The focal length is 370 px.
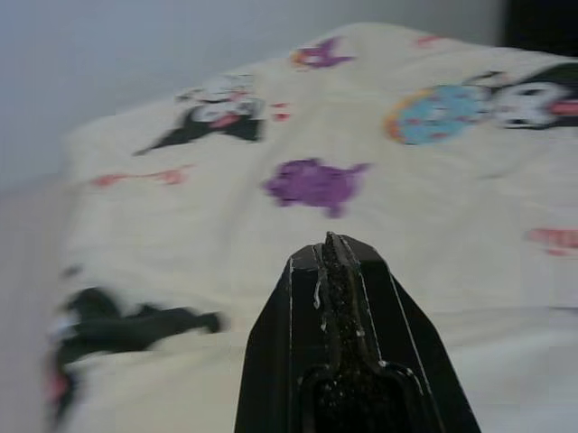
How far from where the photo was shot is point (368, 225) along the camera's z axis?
32.3cm

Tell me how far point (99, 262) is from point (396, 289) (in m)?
0.348

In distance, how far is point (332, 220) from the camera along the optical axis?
0.338m

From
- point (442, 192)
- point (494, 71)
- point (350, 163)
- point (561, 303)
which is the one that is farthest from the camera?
point (494, 71)

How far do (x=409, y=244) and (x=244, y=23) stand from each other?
2.204 feet

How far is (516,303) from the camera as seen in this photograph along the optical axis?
235mm

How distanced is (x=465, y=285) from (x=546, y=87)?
309mm

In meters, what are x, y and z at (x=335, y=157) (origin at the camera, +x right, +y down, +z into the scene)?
(0.050, -0.072, 0.421)

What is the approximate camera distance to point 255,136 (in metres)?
0.501

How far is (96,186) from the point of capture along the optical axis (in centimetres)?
49.9

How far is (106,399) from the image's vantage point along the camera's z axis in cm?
27.4

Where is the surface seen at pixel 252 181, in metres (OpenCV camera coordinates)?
(-0.045, -0.043, 0.414)

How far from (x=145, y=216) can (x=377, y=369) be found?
1.264 ft

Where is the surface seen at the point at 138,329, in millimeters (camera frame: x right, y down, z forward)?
(-120, 86, 282)

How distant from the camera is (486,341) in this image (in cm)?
21.9

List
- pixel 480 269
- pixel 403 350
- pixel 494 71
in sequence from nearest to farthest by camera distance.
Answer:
pixel 403 350 → pixel 480 269 → pixel 494 71

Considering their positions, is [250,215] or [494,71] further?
[494,71]

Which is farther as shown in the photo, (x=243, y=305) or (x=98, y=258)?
(x=98, y=258)

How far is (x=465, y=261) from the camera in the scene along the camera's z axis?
27.1 centimetres

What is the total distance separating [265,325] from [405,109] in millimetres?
460

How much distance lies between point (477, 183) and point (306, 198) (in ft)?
0.530

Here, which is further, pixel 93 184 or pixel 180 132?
pixel 180 132

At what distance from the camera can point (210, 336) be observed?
264mm
